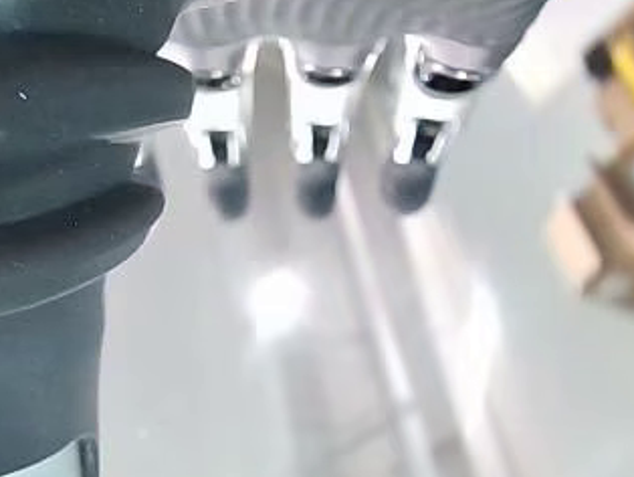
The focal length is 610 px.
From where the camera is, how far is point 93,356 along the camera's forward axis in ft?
0.231

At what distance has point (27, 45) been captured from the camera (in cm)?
5.1

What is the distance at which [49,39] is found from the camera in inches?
2.03

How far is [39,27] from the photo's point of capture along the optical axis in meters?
0.051
